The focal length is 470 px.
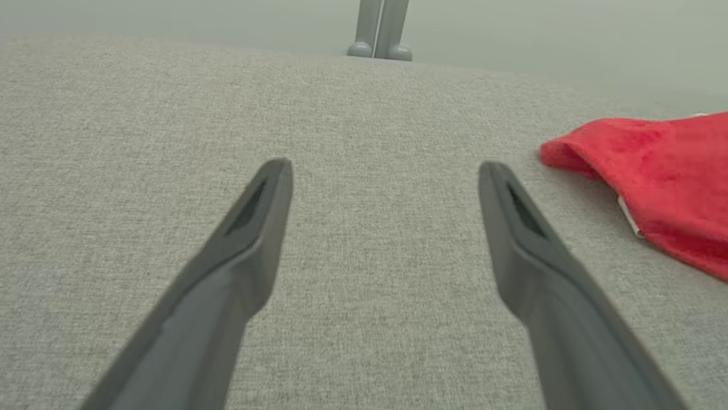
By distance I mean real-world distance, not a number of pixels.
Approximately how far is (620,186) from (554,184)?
42 mm

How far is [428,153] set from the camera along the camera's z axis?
297 millimetres

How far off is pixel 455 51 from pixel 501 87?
391mm

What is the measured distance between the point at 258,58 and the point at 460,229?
23.7cm

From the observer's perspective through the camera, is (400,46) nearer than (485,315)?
No

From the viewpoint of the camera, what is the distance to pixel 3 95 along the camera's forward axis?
0.29 metres

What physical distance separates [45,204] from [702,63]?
3.428ft

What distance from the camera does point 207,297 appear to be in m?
0.07

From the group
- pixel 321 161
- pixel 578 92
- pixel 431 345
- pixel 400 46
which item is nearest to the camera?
pixel 431 345

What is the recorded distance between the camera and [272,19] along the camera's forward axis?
680 millimetres

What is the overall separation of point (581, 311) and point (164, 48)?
0.39 m

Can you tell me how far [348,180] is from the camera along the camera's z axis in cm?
26.7

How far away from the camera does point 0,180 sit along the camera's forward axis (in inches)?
9.19

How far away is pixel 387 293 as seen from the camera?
0.22 m

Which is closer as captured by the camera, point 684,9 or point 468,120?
point 468,120

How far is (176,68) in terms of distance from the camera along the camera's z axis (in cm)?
34.3

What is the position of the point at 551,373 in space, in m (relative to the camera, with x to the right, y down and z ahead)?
(0.029, 0.025, 0.073)

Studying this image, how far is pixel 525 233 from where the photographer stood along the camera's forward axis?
85mm

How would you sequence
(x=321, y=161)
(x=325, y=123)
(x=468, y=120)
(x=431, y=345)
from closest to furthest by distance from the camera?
(x=431, y=345), (x=321, y=161), (x=325, y=123), (x=468, y=120)

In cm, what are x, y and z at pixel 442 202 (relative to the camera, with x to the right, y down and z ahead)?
(4.5, -0.2, 26.5)

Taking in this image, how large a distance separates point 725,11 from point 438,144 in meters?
0.81

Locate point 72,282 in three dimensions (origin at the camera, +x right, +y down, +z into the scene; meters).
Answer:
(-0.123, 0.033, 0.200)
